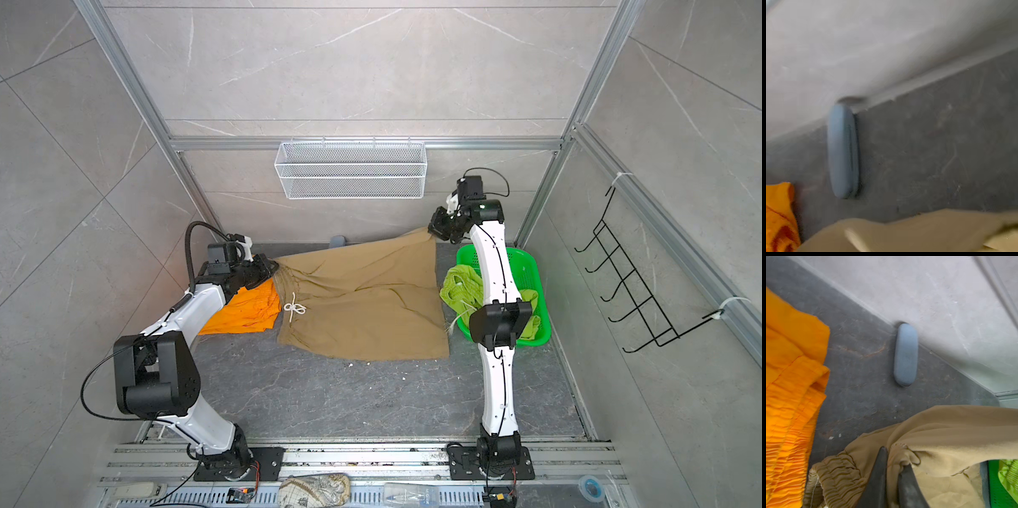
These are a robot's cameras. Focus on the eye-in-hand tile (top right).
gripper aperture needed for the grey oval case at (843, 151)? A rough figure will do. About 0.06 m
Could you estimate how far the grey oval case at (843, 151) is from the camera? A rough figure will do. About 0.45 m
